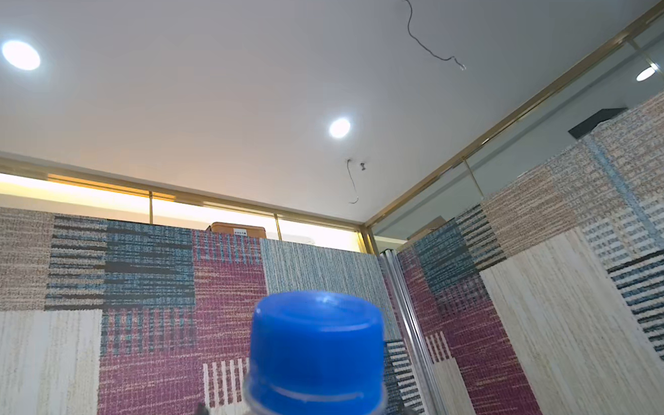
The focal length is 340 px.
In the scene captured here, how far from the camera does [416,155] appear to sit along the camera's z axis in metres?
2.644

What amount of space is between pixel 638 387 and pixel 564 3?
1.935m

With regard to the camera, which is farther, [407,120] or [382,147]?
[382,147]

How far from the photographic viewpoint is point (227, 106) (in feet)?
5.828

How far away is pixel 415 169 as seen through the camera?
2806mm

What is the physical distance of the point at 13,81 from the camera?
1.349 meters

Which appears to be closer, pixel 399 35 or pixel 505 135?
pixel 399 35

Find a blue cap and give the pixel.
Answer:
[316,357]

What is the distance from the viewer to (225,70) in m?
1.609

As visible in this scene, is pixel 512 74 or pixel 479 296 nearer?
pixel 479 296

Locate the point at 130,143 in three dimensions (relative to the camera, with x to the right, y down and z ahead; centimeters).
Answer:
(-110.2, -32.2, 178.6)

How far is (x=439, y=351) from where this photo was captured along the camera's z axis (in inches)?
32.30

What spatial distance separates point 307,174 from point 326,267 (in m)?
1.757

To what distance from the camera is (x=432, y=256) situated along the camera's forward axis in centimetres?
86.6

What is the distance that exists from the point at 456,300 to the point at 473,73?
1686 millimetres

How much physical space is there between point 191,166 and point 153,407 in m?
1.830

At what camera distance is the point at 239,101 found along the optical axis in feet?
5.829

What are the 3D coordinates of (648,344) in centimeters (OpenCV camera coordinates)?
(49.7, 20.5, 56.8)
